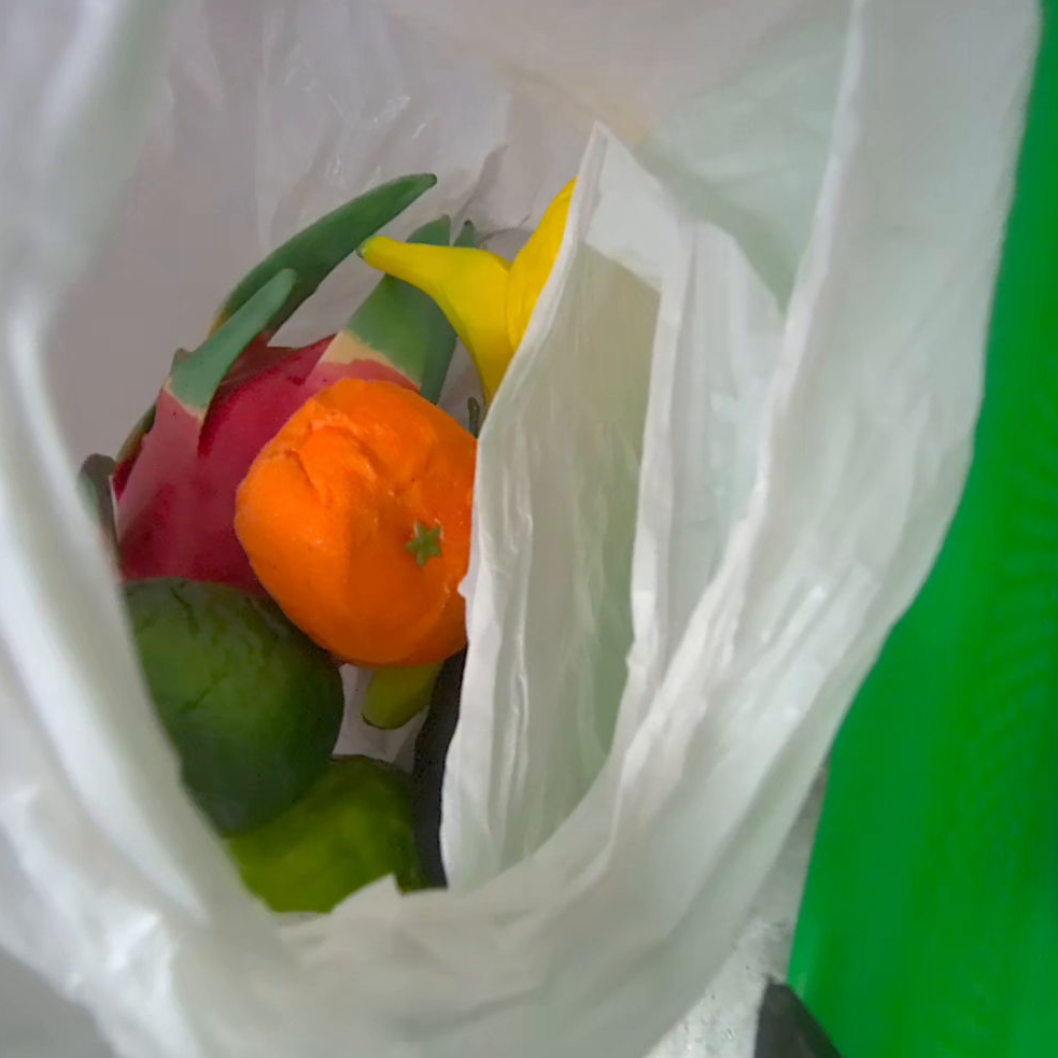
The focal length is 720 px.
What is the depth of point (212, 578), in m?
0.209
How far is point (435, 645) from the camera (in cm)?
19.4
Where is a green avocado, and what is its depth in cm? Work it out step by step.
Location: (243, 683)
Opposite edges: (206, 582), (290, 803)
Apparent size = √((290 − 206)² + (803 − 582)²) = 236 px
Real size ≈ 5.7 cm
Distance = focal length × real size ÷ apparent size = 720 × 5.7 ÷ 236 = 17.4 cm
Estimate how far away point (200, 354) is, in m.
0.218
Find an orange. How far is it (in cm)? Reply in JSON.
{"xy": [351, 504], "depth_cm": 17.7}
